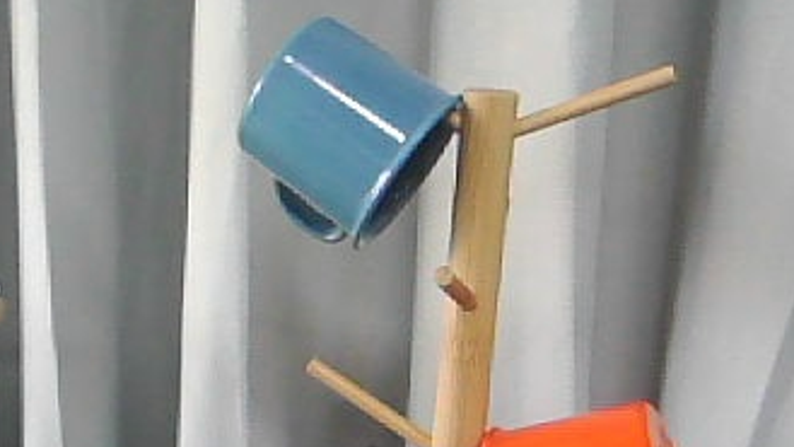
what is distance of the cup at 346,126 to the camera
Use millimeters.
461 mm.

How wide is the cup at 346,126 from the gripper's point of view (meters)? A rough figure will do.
0.08 m.

